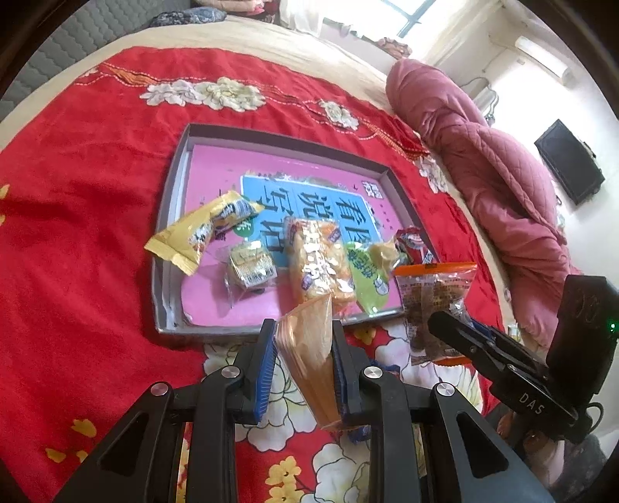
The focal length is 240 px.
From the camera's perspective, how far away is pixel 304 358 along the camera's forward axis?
0.097 meters

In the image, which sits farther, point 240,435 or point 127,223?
point 127,223

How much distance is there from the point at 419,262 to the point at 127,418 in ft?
0.898

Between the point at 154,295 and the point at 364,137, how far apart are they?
1.491 ft

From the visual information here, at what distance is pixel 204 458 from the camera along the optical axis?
41 mm

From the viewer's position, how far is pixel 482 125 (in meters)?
0.509

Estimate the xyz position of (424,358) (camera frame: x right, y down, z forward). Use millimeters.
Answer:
(95, 74, 162)

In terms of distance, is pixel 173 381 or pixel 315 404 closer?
pixel 315 404

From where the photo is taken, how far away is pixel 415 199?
367 mm

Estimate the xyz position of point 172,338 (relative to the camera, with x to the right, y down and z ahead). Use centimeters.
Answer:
(-8.3, 4.6, 12.8)

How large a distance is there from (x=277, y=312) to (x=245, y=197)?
122mm

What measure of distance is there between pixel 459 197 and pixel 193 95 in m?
0.708

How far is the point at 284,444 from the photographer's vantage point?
13.6 cm

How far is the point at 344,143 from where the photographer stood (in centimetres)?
36.4

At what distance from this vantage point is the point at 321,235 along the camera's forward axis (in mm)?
202

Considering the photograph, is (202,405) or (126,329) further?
(126,329)

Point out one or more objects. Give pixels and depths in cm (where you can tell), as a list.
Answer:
- tan snack packet (310, 348): 9.8 cm
- red blanket (77, 194)
- grey tray (165, 284): 14.7 cm
- clear bag (433, 297)

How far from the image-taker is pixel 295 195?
260mm
